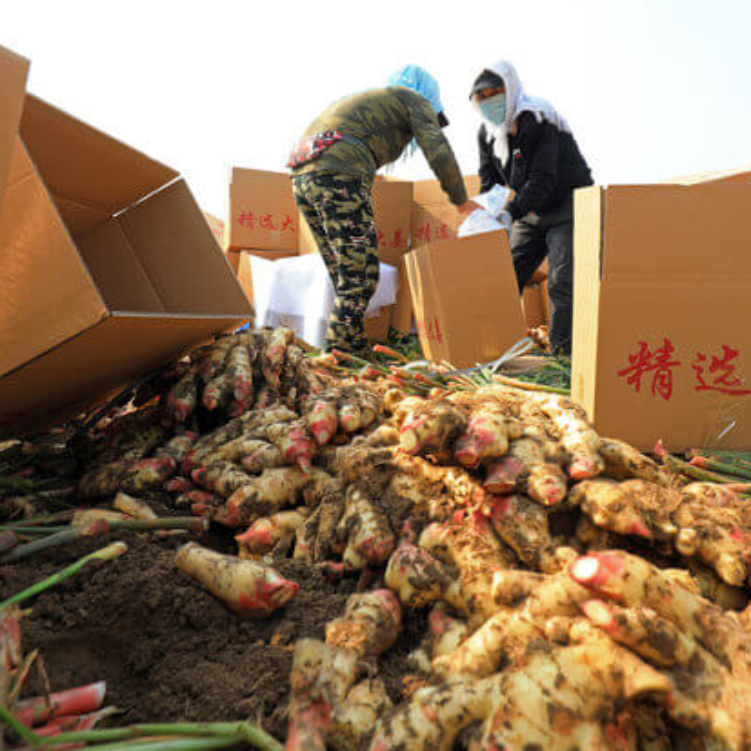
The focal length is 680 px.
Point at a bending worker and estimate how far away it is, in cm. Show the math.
Position in the image: (533, 184)
Edges: (504, 60), (570, 351)
Apparent span = √((570 − 504)² + (351 − 60)²) = 298 px
Actual span ≈ 131.1 cm
Distance = focal length × actual span / apparent span = 680 × 131.1 / 298 = 299.2 cm
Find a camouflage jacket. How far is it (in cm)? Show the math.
Position in the image: (384, 137)
Edges: (308, 126), (451, 150)
Apparent span = √((451 − 308)² + (150 − 126)²) = 145 px
Actual span ≈ 61.5 cm
Distance = focal length × actual span / apparent span = 680 × 61.5 / 145 = 288.4 cm
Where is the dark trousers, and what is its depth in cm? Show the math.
Position in the image: (559, 268)
Edges: (535, 215), (566, 353)
Apparent span = √((566 − 535)² + (353 − 215)²) = 141 px
Actual span ≈ 62.5 cm
Distance = focal length × actual span / apparent span = 680 × 62.5 / 141 = 301.4 cm
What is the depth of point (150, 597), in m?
1.20
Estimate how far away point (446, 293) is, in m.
2.89
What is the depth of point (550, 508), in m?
1.31
